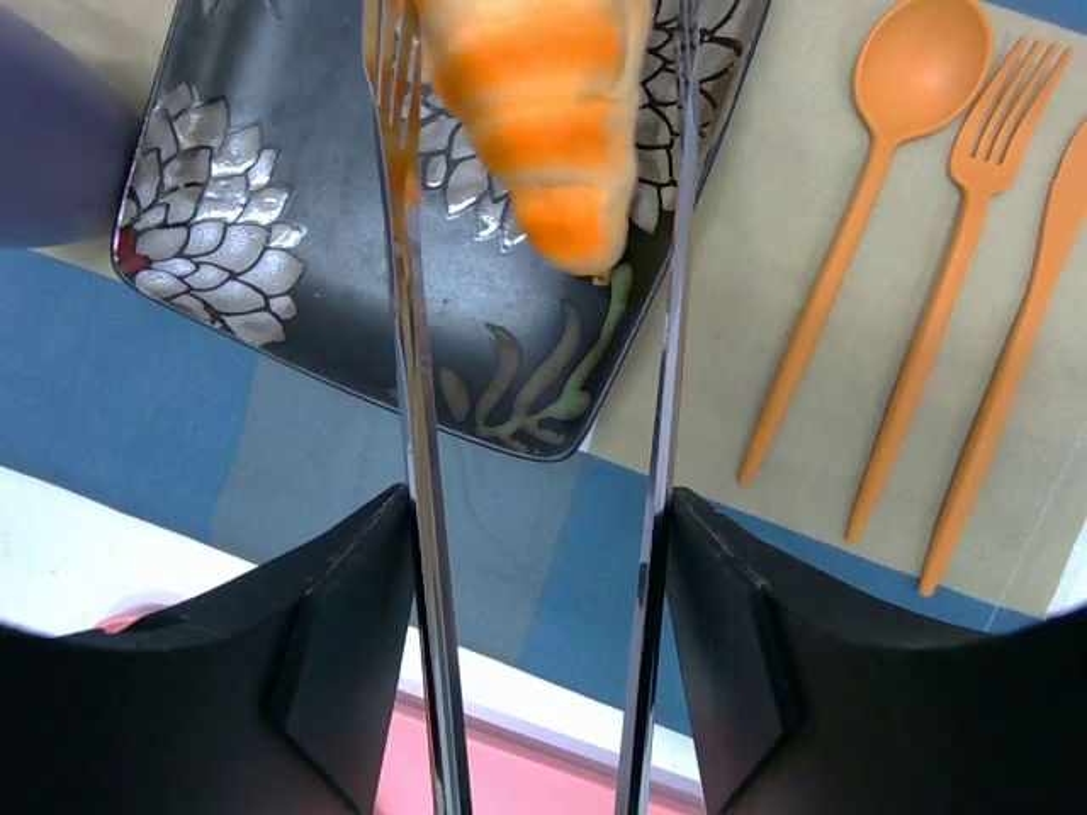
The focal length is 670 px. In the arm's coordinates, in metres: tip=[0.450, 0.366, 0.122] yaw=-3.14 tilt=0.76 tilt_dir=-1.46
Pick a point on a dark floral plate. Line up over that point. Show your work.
Dark floral plate: at (306, 238)
Where the gripper would land: (568, 440)
Gap right in the image ≈ -0.101 m
Gap up in the image ≈ 0.074 m
Image right, in the arm's axes = (cos(yaw), sin(yaw)) = (cos(-3.14), sin(-3.14)) = (-1.000, -0.002)
Image up, in the arm's axes = (-sin(yaw), cos(yaw)) = (0.002, -1.000)
Move = gap right * image right + gap up * image up = -0.101 * (-1.000, -0.002) + 0.074 * (0.002, -1.000) = (0.101, -0.074) m
Target = tip + move = (0.450, 0.366) + (0.101, -0.074) = (0.551, 0.292) m
Distance to move = sqrt(0.101^2 + (-0.074)^2) = 0.125 m
Already lined up (within 0.02 m)? 0.125 >= 0.02, so no
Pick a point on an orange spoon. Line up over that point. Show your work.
Orange spoon: at (882, 153)
Where the gripper would land: (568, 440)
Gap right in the image ≈ 0.108 m
Gap up in the image ≈ 0.099 m
Image right, in the arm's axes = (cos(yaw), sin(yaw)) = (cos(-3.14), sin(-3.14)) = (-1.000, -0.002)
Image up, in the arm's axes = (-sin(yaw), cos(yaw)) = (0.002, -1.000)
Move = gap right * image right + gap up * image up = 0.108 * (-1.000, -0.002) + 0.099 * (0.002, -1.000) = (-0.108, -0.099) m
Target = tip + move = (0.450, 0.366) + (-0.108, -0.099) = (0.342, 0.267) m
Distance to move = sqrt((-0.108)^2 + (-0.099)^2) = 0.147 m
Already lined up (within 0.02 m)? 0.147 >= 0.02, so no
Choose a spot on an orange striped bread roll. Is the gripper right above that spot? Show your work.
Orange striped bread roll: at (551, 121)
Where the gripper would land: (568, 440)
Gap right in the image ≈ -0.002 m
Gap up in the image ≈ 0.098 m
Image right, in the arm's axes = (cos(yaw), sin(yaw)) = (cos(-3.14), sin(-3.14)) = (-1.000, -0.002)
Image up, in the arm's axes = (-sin(yaw), cos(yaw)) = (0.002, -1.000)
Move = gap right * image right + gap up * image up = -0.002 * (-1.000, -0.002) + 0.098 * (0.002, -1.000) = (0.002, -0.098) m
Target = tip + move = (0.450, 0.366) + (0.002, -0.098) = (0.452, 0.268) m
Distance to move = sqrt(0.002^2 + (-0.098)^2) = 0.098 m
Lined up (within 0.02 m)? 0.098 >= 0.02, so no
